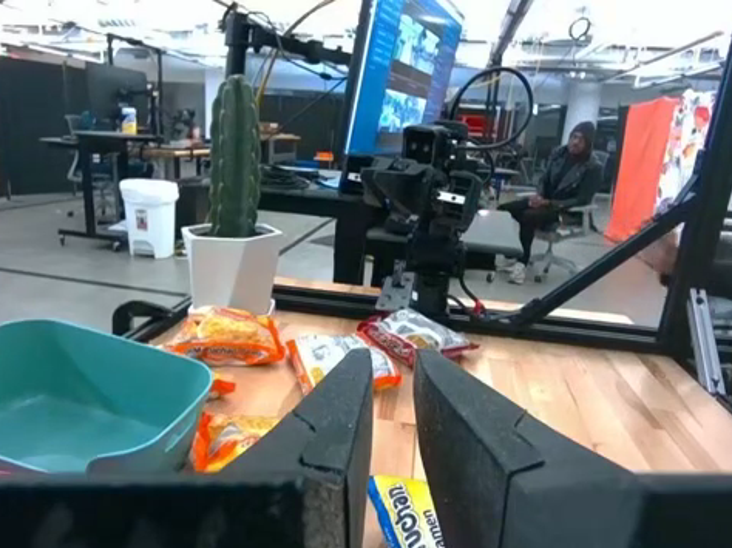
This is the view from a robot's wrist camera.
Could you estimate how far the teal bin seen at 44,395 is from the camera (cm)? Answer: Maybe 46.8 cm.
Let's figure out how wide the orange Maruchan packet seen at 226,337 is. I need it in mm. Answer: Looks like 72 mm.
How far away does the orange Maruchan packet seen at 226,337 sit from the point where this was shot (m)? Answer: Approximately 0.600 m.
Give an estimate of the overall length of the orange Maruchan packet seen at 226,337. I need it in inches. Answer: I'd say 5.0 in.
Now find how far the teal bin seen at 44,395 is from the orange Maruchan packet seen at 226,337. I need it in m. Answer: Close to 0.197 m.
